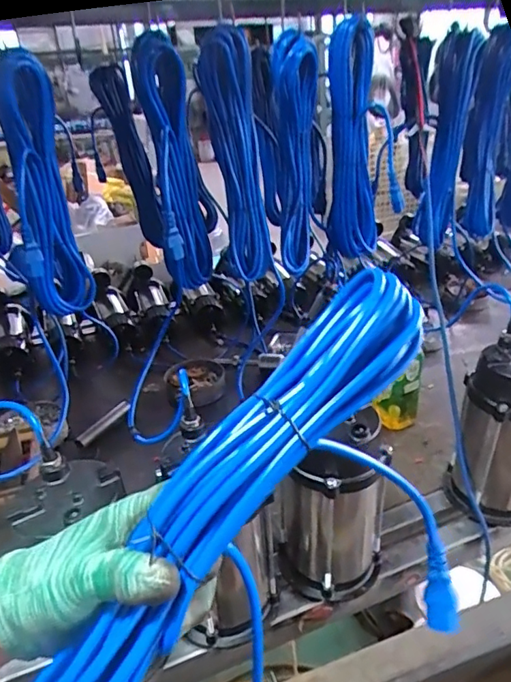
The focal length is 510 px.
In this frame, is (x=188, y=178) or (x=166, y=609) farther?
(x=188, y=178)

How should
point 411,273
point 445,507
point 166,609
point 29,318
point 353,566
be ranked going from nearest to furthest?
point 166,609, point 353,566, point 445,507, point 29,318, point 411,273

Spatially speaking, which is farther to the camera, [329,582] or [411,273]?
[411,273]

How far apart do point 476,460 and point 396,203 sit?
0.41 meters

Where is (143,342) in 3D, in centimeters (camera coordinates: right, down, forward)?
(-28.9, 0.4, 132.3)

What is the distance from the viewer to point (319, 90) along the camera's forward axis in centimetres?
75.0

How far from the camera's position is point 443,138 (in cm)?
85.7

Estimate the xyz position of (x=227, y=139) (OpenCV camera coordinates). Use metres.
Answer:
(-0.041, -0.291, 0.741)

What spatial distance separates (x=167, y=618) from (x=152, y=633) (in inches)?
0.44

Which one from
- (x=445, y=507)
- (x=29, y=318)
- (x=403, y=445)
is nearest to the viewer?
(x=445, y=507)

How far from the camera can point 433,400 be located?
1.05 metres

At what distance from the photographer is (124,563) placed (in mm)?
284

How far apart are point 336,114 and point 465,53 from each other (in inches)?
8.84

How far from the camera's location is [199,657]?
630mm

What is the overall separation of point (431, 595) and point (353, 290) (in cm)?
24.2

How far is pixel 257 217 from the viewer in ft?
2.54

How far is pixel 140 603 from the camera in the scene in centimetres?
28.5

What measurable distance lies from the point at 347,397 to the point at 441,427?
727 millimetres

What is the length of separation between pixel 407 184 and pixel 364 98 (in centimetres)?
50.8

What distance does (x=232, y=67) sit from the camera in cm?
68.5

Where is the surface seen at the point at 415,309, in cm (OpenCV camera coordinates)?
(10.8, -2.1, 34.7)

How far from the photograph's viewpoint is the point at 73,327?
1.28 metres
